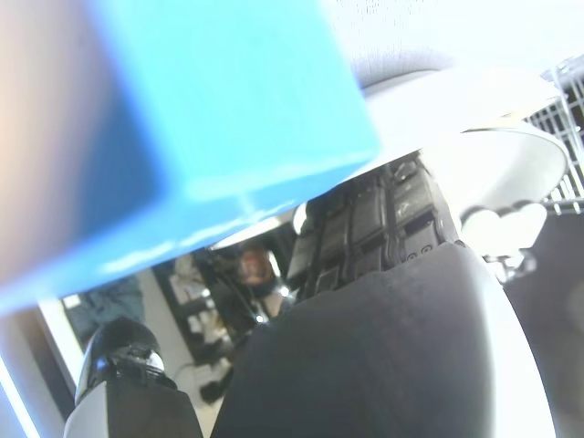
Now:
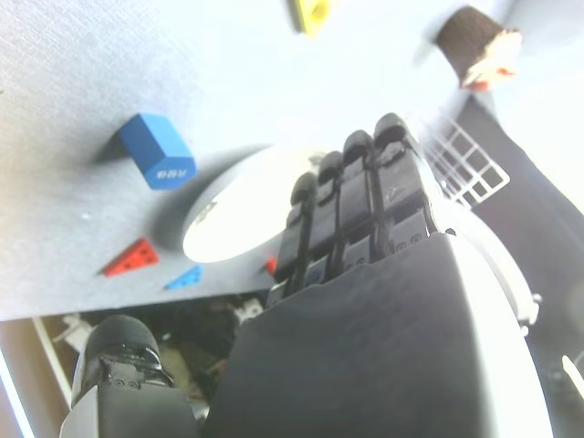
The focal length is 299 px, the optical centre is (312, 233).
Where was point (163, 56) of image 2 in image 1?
out of view
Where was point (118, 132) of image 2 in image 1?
out of view
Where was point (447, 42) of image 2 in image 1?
out of view
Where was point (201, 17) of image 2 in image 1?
out of view
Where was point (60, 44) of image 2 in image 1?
out of view
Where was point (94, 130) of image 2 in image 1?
out of view
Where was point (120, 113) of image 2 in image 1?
out of view
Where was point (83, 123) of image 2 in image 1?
out of view
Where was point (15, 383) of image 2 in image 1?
out of view
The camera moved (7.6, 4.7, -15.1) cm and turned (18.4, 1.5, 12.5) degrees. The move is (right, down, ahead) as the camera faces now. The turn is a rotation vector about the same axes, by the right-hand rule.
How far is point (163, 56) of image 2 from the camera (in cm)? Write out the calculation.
In image 1: out of view, so can't triangulate
Depth ≈ 15.6 cm
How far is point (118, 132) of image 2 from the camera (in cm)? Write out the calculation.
In image 1: out of view, so can't triangulate
Depth ≈ 17.5 cm
